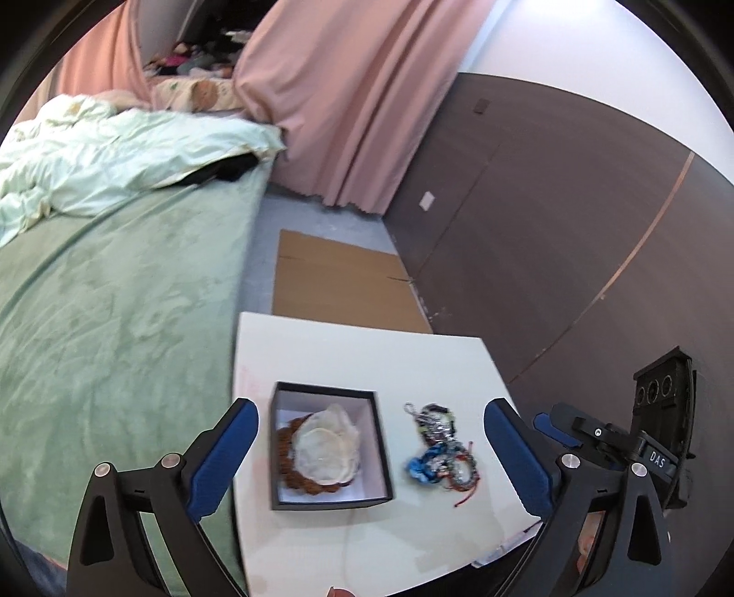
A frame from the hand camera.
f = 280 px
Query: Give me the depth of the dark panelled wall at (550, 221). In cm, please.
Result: 73.9
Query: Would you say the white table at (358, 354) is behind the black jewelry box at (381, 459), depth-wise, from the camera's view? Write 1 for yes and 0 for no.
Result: 1
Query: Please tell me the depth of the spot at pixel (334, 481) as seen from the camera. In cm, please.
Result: 23.0
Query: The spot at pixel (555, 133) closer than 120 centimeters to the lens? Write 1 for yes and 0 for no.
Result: 1
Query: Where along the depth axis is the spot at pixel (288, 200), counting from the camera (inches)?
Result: 62.6
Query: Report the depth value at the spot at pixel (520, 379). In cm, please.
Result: 79.7
